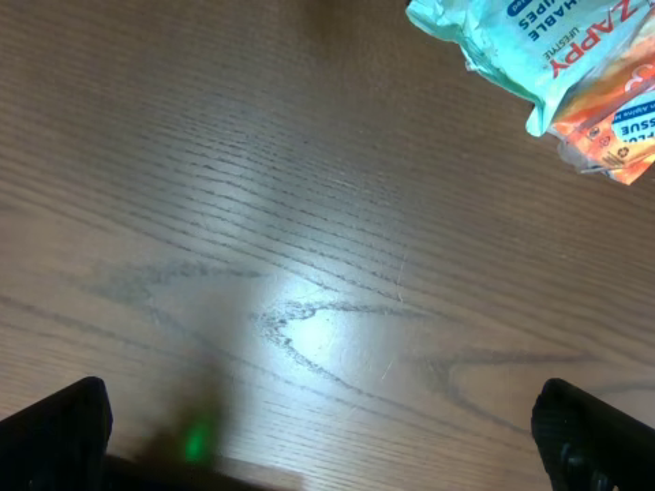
Input: In the camera's view, would moving the gripper a little to the right bring it sideways nearer to the orange packet at (654, 93)?
Output: Yes
Input: In a mirrored copy of the camera image, which side of the teal pack at (532, 41) would the orange packet at (654, 93) appear on: right or left?
Output: Left
